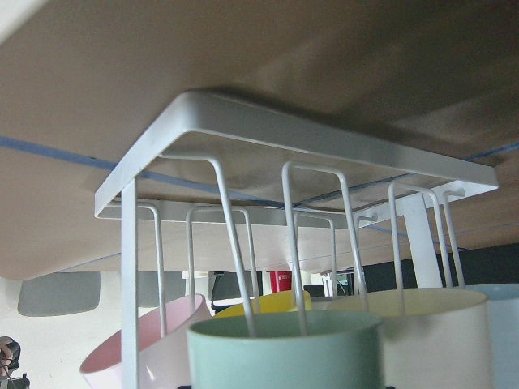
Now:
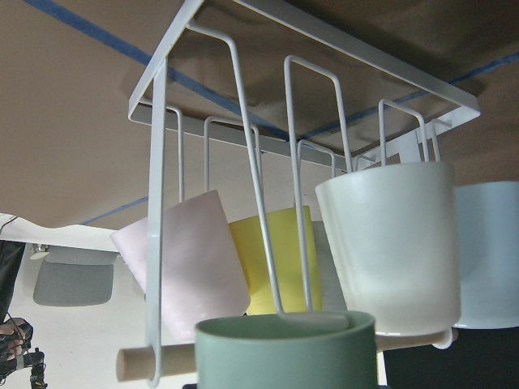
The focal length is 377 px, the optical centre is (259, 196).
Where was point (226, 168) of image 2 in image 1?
[213, 229]
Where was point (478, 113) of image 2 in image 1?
[495, 187]
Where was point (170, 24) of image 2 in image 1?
[137, 139]
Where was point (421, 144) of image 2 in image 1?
[431, 209]
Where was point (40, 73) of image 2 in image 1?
out of view
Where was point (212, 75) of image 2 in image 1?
[192, 172]
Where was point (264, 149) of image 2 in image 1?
[256, 223]
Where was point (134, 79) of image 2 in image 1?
[98, 180]
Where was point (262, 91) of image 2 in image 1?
[252, 178]
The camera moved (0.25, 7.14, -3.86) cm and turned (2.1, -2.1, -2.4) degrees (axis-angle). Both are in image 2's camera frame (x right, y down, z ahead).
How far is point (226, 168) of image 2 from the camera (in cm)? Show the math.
Same point in image 1: (213, 229)
Lens distortion: small
With the camera's turn undone = (213, 229) rotated by (-2.1, 2.1, 2.4) degrees = (225, 241)
Shift in y = 241 - 168 = 73 px
Pixels from centre = 241 - 196 = 45 px
Depth = (focal length * move down - pixels from centre * move ahead) / shift = (377 * 7.14 - 45 * (-3.86)) / 73 = (2691.78 - (-173.7)) / 73 = 2865.48 / 73 = 39.3 cm
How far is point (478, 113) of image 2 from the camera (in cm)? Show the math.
Same point in image 1: (495, 187)
Lens distortion: small
With the camera's turn undone = (495, 187) rotated by (-2.1, 2.1, 2.4) degrees = (515, 211)
Shift in y = 211 - 113 = 98 px
Pixels from centre = 211 - 196 = 15 px
Depth = (focal length * move down - pixels from centre * move ahead) / shift = (377 * 7.14 - 15 * (-3.86)) / 98 = (2691.78 - (-57.9)) / 98 = 2749.68 / 98 = 28.1 cm
